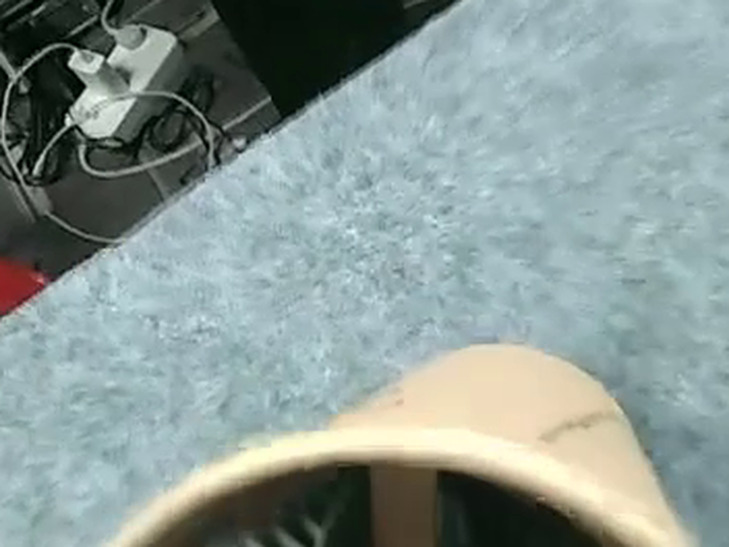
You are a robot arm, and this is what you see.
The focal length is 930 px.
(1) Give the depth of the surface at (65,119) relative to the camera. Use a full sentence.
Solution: Judging by eye, the surface at (65,119) is 102cm from the camera.
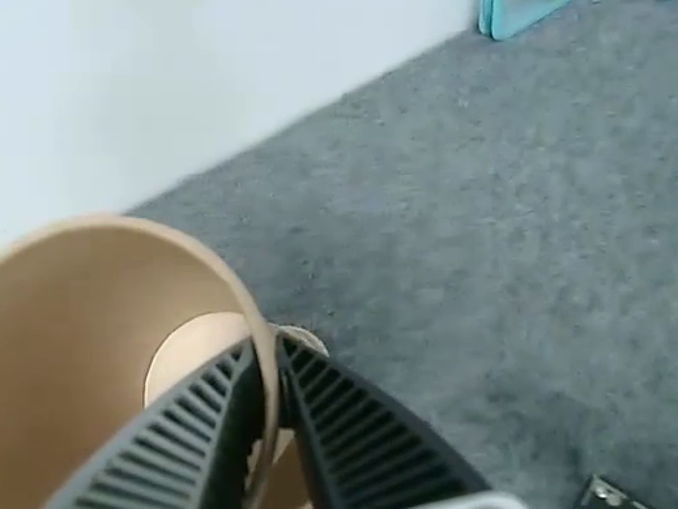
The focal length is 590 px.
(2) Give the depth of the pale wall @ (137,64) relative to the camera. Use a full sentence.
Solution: Judging by eye, the pale wall @ (137,64) is 44cm from the camera.
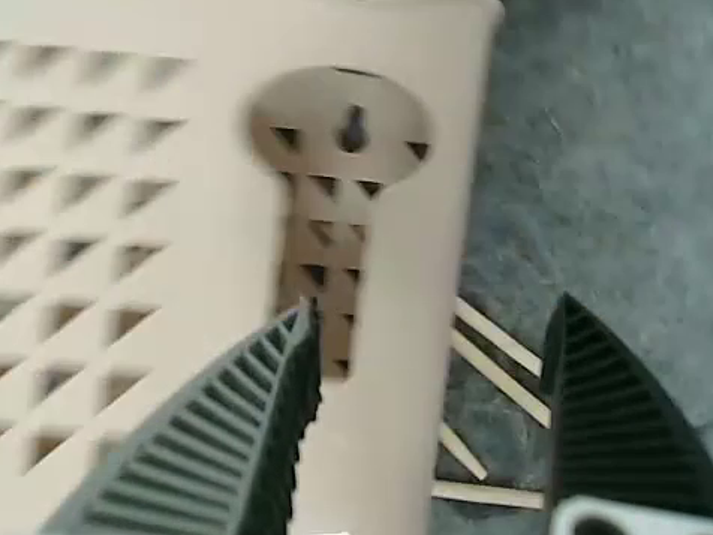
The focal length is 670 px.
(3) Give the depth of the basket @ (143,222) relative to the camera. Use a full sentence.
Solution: Judging by eye, the basket @ (143,222) is 20cm from the camera.
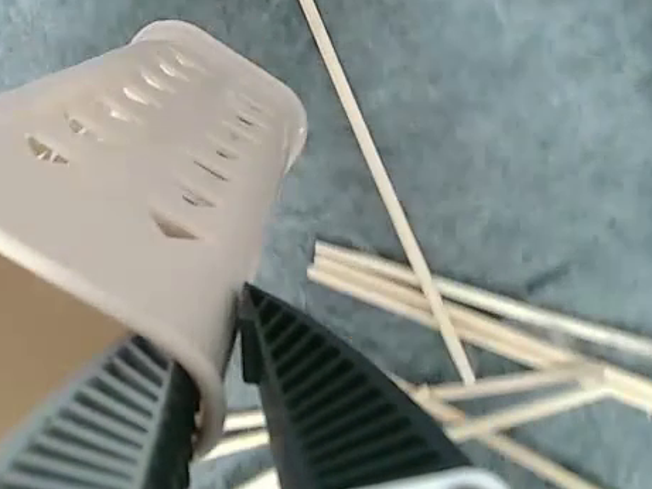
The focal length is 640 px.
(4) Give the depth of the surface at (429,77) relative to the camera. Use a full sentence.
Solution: Judging by eye, the surface at (429,77) is 29cm from the camera.
